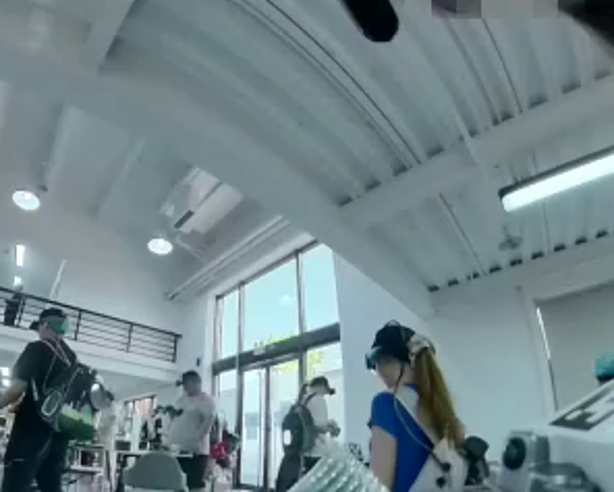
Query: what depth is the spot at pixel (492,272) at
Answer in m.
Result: Roughly 3.67 m from the viewpoint.
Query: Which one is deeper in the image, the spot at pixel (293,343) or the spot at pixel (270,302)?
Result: I think the spot at pixel (270,302).
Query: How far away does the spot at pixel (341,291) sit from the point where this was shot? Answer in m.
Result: Roughly 4.95 m from the viewpoint.
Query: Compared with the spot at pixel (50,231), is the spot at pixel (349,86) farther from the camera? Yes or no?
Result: no
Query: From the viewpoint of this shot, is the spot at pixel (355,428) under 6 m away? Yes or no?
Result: yes
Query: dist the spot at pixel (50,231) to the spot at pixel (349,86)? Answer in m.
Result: I get 7.20 m.
